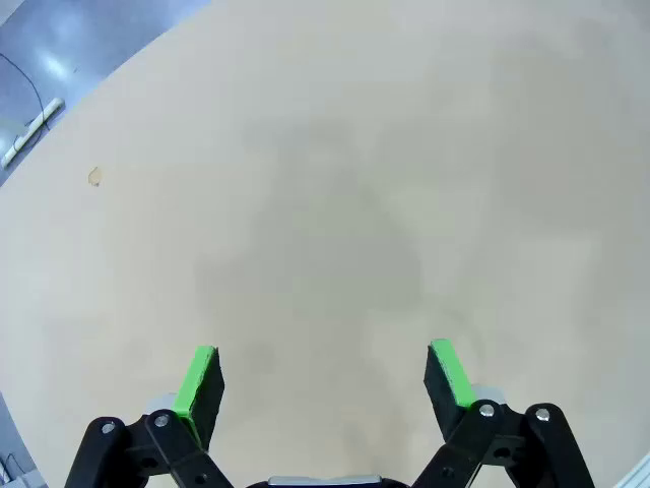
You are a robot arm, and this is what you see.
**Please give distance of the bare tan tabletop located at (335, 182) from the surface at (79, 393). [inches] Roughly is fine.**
12 in

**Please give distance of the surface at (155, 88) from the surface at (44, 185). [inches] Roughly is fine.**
6 in

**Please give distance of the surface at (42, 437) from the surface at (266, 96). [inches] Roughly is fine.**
16 in

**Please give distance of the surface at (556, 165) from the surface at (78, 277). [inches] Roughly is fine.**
16 in

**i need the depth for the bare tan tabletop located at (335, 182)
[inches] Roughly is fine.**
Maybe 10 in.

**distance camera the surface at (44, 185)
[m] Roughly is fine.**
Roughly 0.30 m from the viewpoint.

